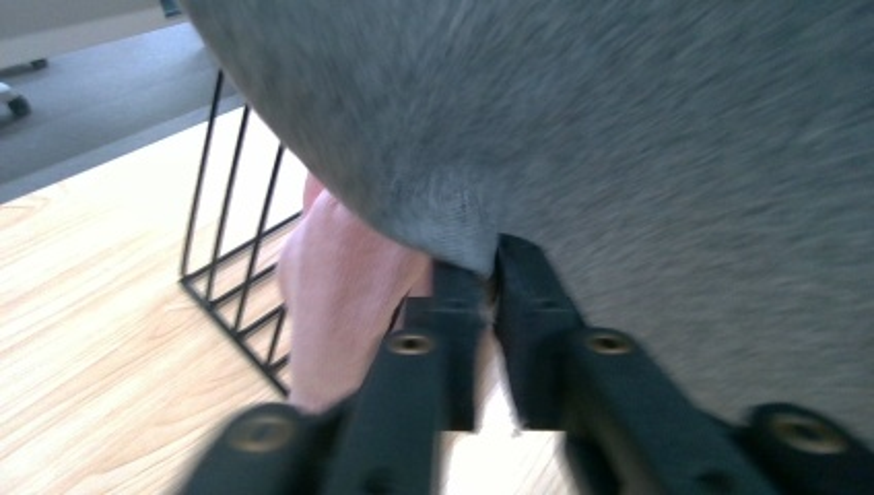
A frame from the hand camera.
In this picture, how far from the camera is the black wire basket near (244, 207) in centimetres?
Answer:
34.3 centimeters from the camera.
